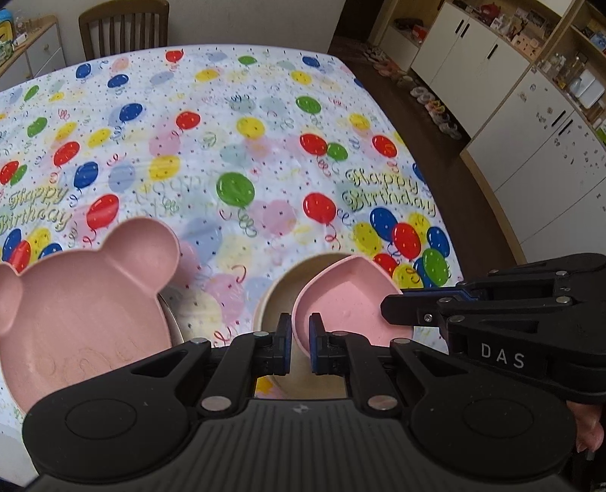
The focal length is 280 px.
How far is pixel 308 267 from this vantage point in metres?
0.185

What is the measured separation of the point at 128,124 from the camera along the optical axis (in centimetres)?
33.8

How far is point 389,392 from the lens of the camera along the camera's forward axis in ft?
0.204

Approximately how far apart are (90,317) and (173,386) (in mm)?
211

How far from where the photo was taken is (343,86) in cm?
49.7

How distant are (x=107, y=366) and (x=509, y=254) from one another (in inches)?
79.76

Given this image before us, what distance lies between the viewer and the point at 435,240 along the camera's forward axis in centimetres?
36.5

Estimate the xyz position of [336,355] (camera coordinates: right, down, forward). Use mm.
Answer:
(13, 38, 99)

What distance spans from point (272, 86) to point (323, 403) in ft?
1.672

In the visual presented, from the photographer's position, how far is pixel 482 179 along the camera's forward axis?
1.677m

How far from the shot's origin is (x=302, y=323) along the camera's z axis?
159 millimetres

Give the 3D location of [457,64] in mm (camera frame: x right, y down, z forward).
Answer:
(1214, -1447, 1573)

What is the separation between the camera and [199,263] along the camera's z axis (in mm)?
278

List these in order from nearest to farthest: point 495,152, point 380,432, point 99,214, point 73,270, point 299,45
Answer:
point 380,432 → point 73,270 → point 99,214 → point 299,45 → point 495,152

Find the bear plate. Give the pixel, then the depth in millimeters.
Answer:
[83,303], 200 millimeters

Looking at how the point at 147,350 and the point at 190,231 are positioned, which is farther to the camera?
the point at 190,231

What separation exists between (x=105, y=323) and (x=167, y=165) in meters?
0.210

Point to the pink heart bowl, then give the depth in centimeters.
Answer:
[343,303], 17.7 centimeters

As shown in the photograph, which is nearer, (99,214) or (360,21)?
(99,214)
